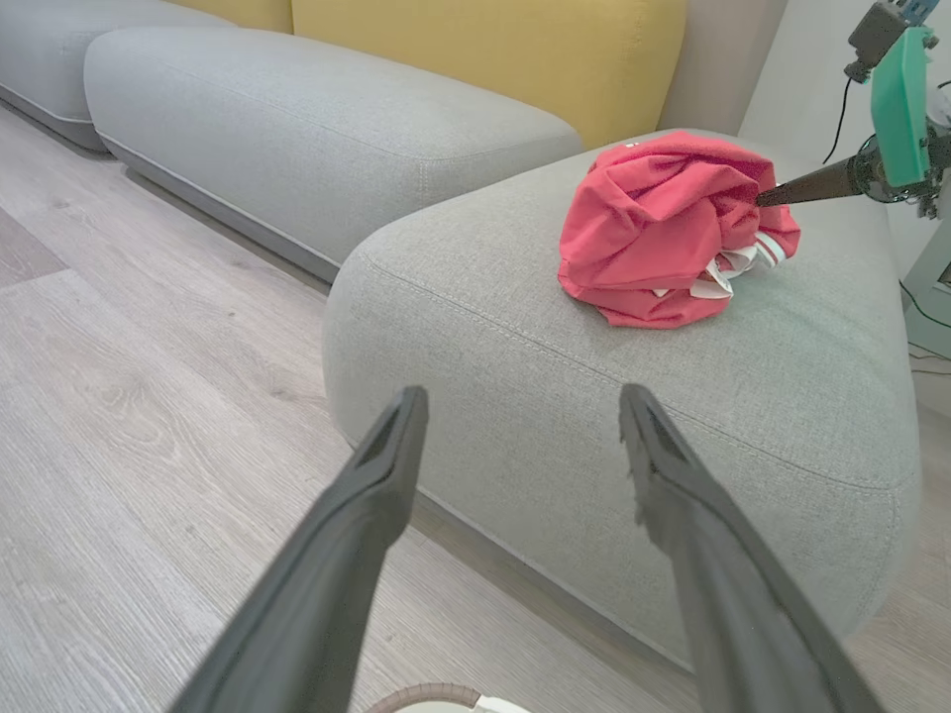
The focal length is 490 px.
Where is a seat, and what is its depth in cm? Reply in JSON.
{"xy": [519, 296], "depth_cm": 41.4}
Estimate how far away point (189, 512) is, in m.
0.565
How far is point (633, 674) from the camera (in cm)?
50.9
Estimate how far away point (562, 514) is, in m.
0.408
